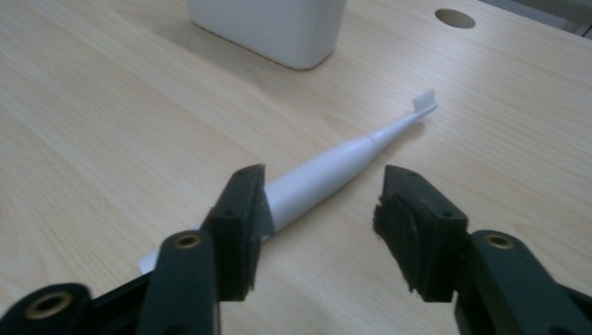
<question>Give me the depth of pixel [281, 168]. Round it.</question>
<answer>20 cm</answer>
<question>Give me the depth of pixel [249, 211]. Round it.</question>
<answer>8 cm</answer>
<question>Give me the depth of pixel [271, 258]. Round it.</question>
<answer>17 cm</answer>
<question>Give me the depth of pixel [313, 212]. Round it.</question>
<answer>19 cm</answer>
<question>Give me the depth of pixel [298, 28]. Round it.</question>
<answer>24 cm</answer>
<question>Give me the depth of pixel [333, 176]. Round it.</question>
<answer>18 cm</answer>
